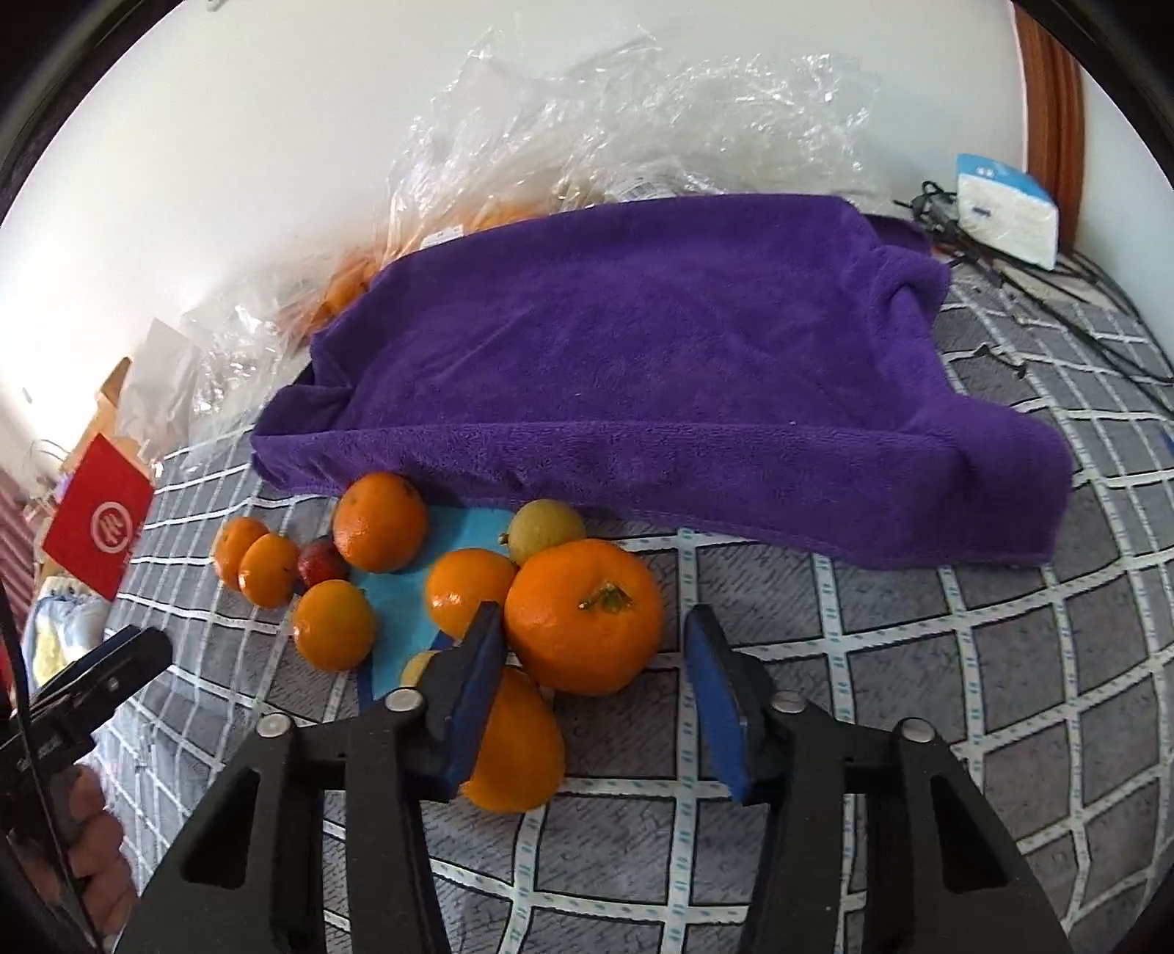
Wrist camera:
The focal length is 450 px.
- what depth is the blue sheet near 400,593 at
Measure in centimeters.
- 16.1 cm
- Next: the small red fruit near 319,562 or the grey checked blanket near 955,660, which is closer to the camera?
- The grey checked blanket
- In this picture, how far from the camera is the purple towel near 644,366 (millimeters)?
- 189 mm
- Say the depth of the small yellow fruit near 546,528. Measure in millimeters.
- 133 mm
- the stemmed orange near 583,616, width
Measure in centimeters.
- 3.9 cm
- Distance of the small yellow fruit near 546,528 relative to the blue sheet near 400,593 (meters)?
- 0.072 m
